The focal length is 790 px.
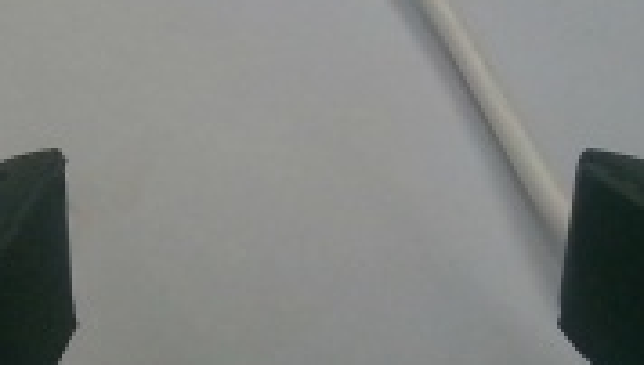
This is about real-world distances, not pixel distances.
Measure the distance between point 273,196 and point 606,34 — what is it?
120 mm

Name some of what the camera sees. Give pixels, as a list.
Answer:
- cord (443, 5)

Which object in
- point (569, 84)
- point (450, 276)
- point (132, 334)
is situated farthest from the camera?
point (569, 84)

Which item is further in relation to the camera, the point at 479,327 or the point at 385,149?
the point at 385,149

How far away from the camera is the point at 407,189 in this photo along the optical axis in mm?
194

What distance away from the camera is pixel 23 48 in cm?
20.8

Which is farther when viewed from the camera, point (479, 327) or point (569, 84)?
point (569, 84)

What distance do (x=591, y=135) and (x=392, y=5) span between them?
2.71 inches

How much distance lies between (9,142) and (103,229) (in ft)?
0.12

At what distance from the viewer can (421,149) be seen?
20.3cm

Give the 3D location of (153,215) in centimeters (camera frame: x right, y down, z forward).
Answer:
(-3.9, 0.7, 17.9)

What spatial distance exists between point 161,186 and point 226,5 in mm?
71

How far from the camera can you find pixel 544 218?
19.2 cm

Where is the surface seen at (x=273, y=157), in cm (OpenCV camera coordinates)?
(-1.3, -0.6, 19.5)

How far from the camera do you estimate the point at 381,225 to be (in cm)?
18.6

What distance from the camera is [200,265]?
172mm

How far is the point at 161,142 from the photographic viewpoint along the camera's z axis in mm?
193

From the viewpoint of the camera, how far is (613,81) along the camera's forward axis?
0.23m
